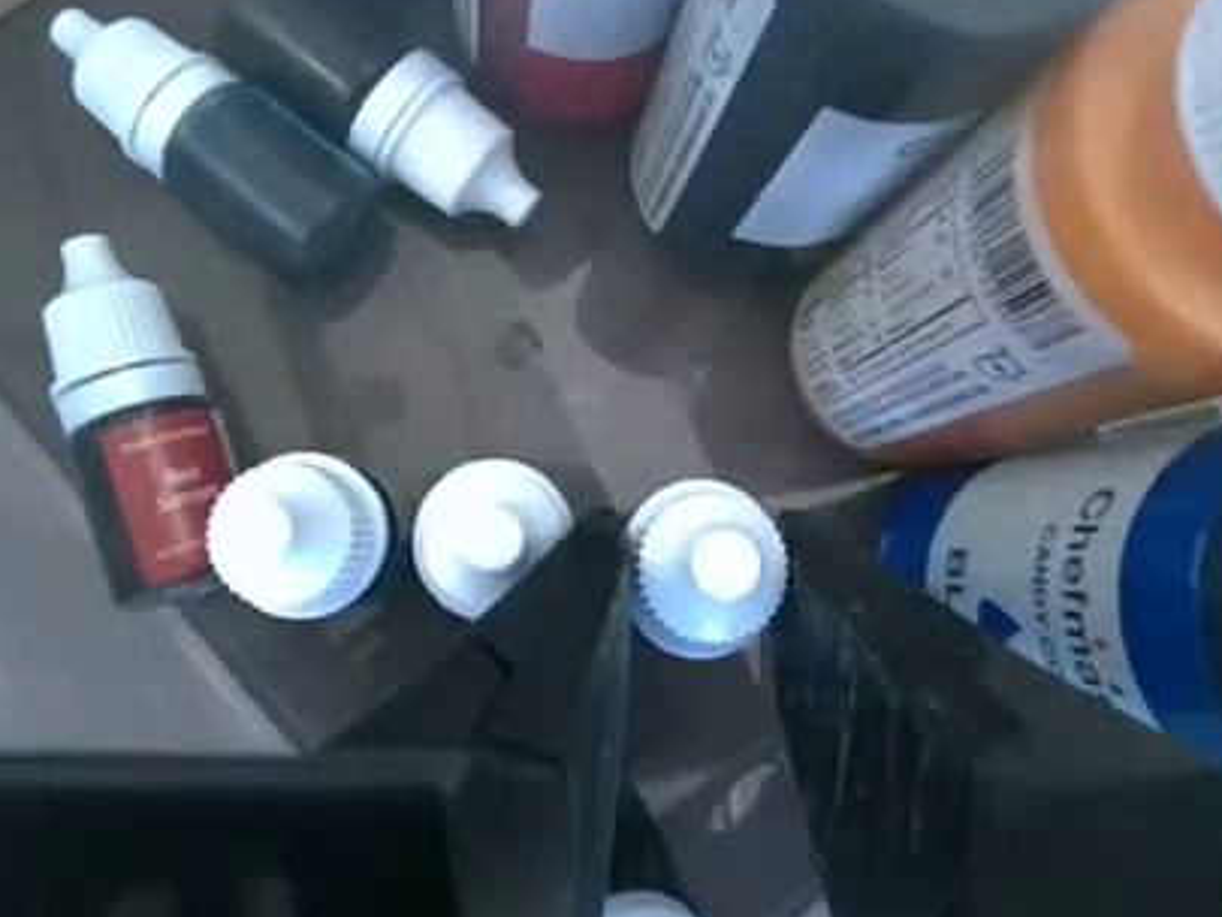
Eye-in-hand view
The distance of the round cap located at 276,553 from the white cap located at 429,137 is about 6cm.
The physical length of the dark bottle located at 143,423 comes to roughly 5cm.
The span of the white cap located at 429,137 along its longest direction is 3cm.
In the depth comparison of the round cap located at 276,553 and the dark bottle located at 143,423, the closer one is the round cap.
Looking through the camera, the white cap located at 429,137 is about 13cm away.
